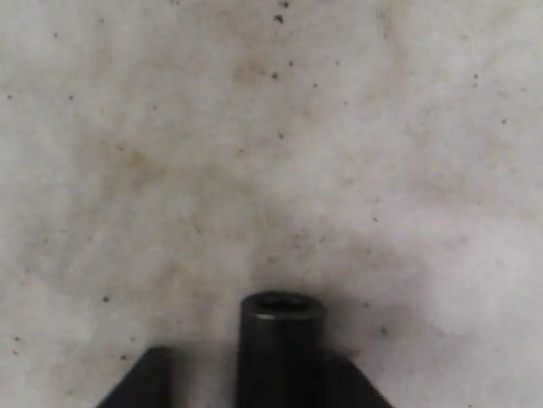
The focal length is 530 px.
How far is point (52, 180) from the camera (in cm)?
11.3
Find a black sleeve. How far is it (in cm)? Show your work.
Pixel: (278, 394)
Edge pixels: (236, 381), (322, 384)
Size in the image = √((322 − 236)² + (384 − 381)²) = 86 px
Actual size ≈ 1.8 cm
Depth = focal length × actual size ÷ size in the image = 530 × 1.8 ÷ 86 = 11.1 cm
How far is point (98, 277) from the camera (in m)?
0.117
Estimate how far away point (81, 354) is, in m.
0.121
